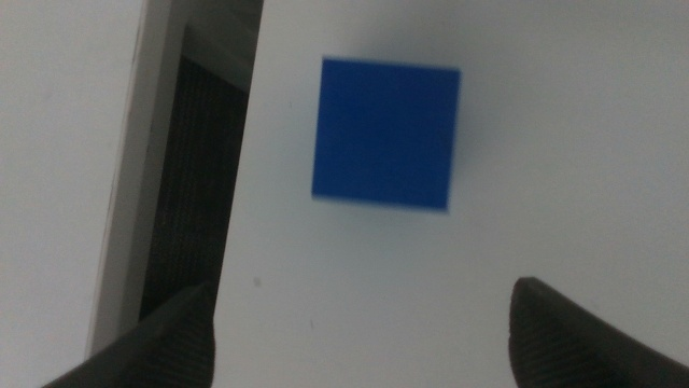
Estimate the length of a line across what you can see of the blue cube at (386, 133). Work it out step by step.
Physical size: about 5.3 cm
Endpoints: (316, 127), (453, 140)
Size in the image = sqrt((453 - 316)^2 + (140 - 127)^2) = 138 px
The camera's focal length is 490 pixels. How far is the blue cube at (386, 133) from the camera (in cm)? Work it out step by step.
Distance from the camera = focal length * physical size / size in the image = 490 * 5.3 / 138 = 18.8 cm
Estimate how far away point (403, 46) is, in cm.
22.4
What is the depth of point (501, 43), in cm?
22.1
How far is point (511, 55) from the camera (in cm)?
22.1
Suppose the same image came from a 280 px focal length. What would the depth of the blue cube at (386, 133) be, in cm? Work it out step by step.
Distance from the camera = focal length * physical size / size in the image = 280 * 5.3 / 138 = 10.8 cm
